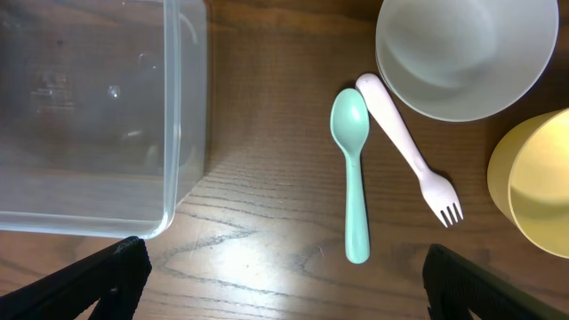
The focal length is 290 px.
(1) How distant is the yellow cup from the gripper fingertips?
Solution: 10.5 inches
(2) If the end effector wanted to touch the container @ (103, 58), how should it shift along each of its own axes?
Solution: Left by 6.4 inches, up by 1.8 inches and forward by 7.9 inches
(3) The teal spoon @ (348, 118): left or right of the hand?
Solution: Right
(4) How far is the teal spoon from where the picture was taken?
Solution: 9.8 inches
